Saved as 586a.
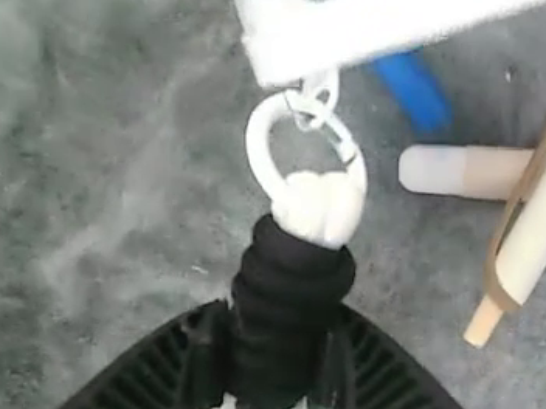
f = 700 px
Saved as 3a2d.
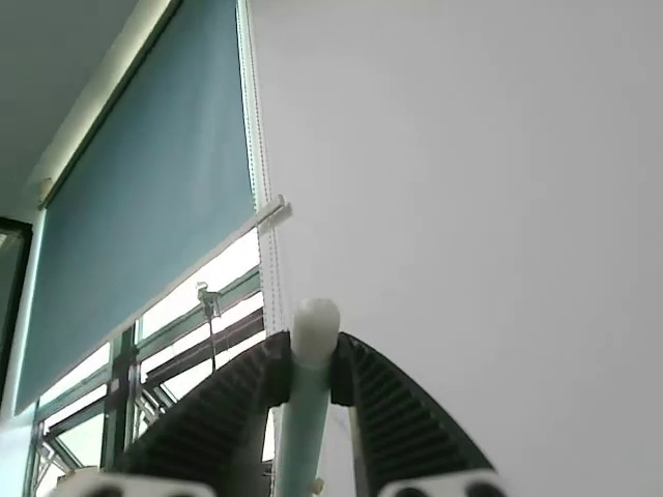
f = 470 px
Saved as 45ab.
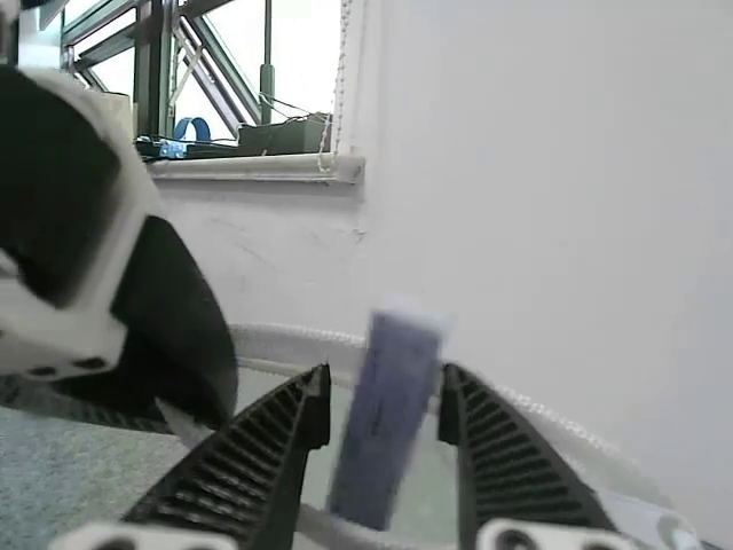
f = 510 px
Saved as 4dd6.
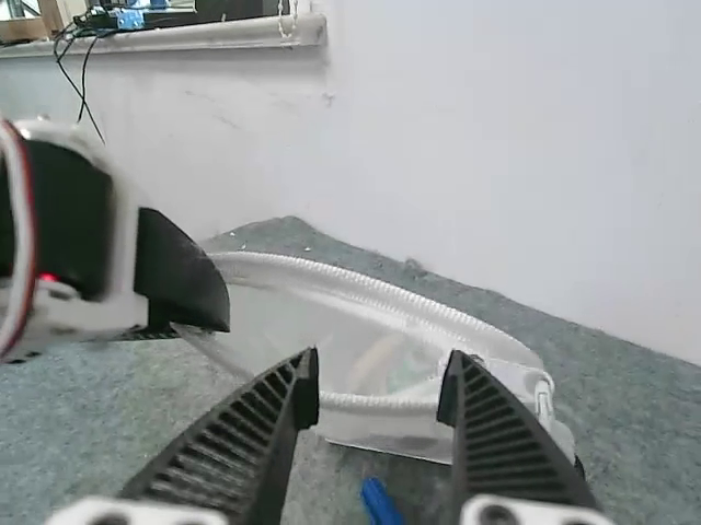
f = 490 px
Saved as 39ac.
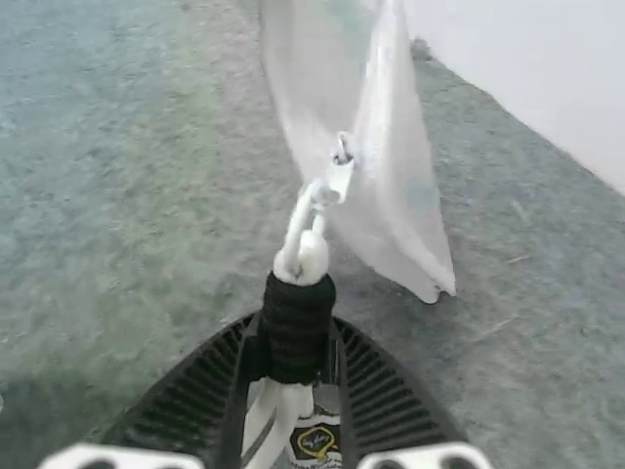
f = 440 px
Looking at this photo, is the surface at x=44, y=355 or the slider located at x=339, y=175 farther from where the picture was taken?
The surface at x=44, y=355 is further away.
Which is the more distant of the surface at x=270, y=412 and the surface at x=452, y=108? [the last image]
The farther one is the surface at x=452, y=108.
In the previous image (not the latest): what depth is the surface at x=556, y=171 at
Depth: 19.2 inches.
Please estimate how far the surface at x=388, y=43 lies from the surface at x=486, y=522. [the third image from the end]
They're about 21.3 inches apart.
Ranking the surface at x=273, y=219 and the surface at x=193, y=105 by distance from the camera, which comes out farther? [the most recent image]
The surface at x=193, y=105.
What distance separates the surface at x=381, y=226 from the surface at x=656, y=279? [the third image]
10.8 inches or so.
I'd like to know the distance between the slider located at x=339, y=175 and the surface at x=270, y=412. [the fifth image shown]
2.8 inches
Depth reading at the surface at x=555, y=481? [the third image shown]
3.3 inches.
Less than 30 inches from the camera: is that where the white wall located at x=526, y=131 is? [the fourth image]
Yep.
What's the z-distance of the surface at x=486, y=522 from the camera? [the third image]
It's about 3.0 inches away.
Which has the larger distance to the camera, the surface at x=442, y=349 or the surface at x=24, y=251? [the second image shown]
I think the surface at x=24, y=251.
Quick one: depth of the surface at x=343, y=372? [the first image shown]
Roughly 4.5 inches from the viewpoint.
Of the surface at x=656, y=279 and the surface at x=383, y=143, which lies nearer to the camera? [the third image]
Closer: the surface at x=656, y=279
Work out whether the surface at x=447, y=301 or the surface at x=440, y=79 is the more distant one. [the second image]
The surface at x=440, y=79, it's more distant.
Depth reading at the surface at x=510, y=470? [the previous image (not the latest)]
About 3.3 inches.
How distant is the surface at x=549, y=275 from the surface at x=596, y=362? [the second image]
Best guess: 3.8 inches.
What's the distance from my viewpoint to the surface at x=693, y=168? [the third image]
13.9 inches from the camera.
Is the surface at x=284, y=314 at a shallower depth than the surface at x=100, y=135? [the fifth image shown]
Yep.
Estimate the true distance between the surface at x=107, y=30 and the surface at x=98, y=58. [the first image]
I get 0.3 inches.
